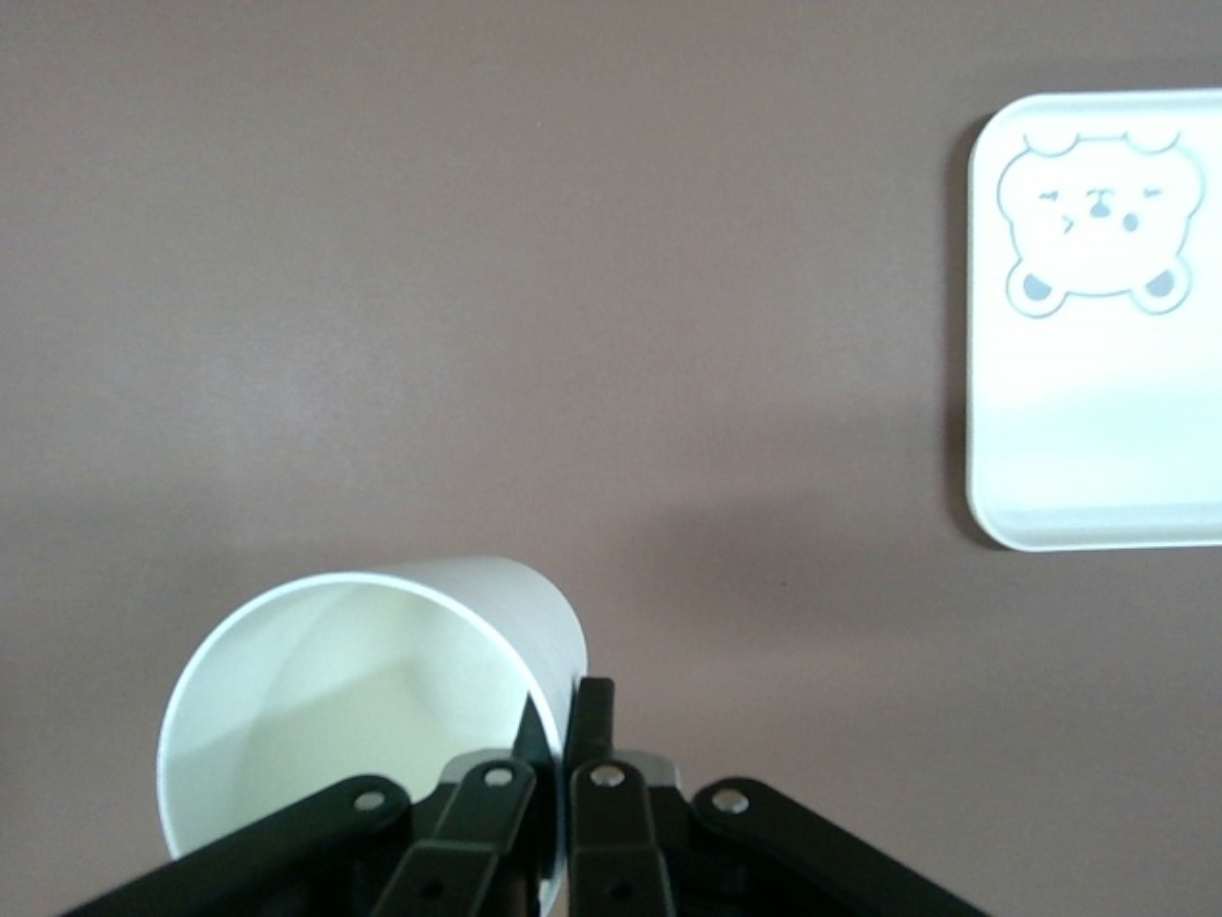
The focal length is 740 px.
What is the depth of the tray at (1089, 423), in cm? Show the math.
Actual size ≈ 22.4 cm
Edges: (1093, 94), (1093, 549)
Size in the image = 549 - 94 = 455 px
Depth = focal length * actual size / size in the image = 740 * 22.4 / 455 = 36.4 cm
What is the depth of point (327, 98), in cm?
36.3
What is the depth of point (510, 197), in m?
0.367
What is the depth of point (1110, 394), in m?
0.372
